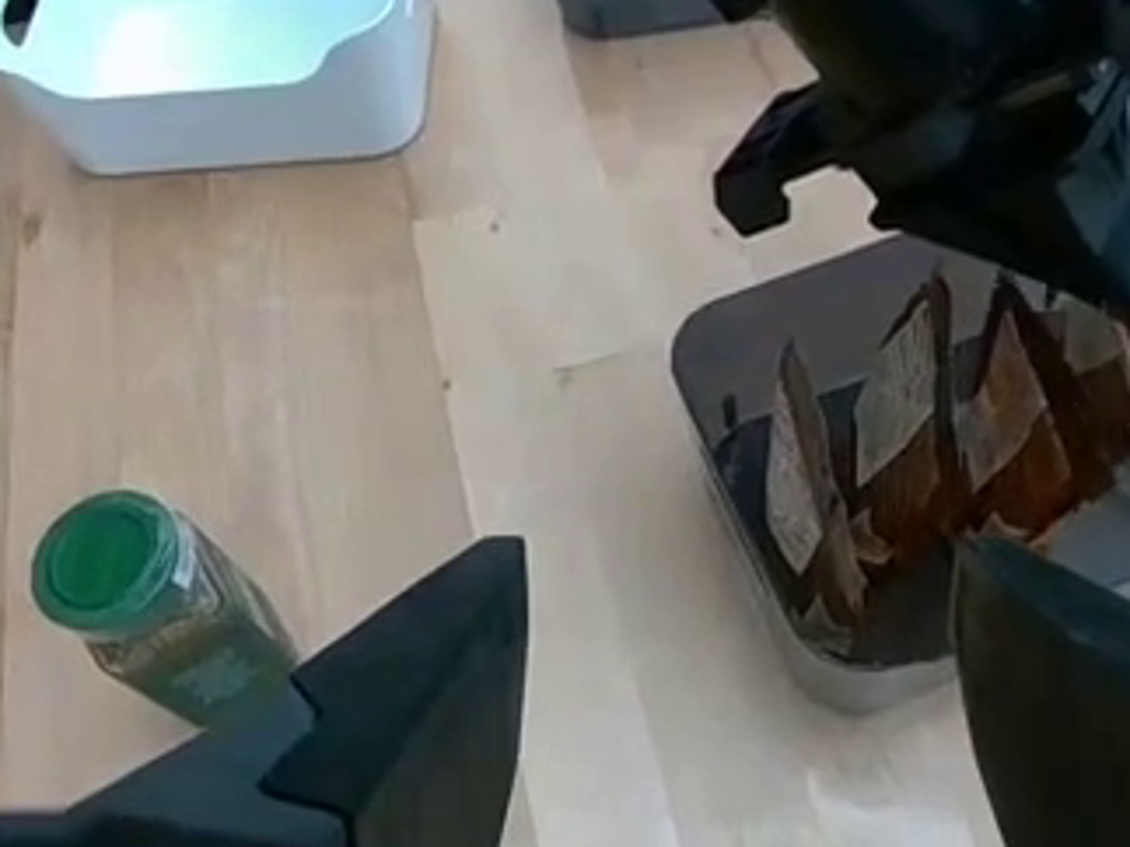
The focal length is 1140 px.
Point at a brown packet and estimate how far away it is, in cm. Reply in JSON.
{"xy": [911, 491], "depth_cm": 34.3}
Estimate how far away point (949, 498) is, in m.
0.355
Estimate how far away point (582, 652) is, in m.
0.418
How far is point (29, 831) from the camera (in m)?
0.036
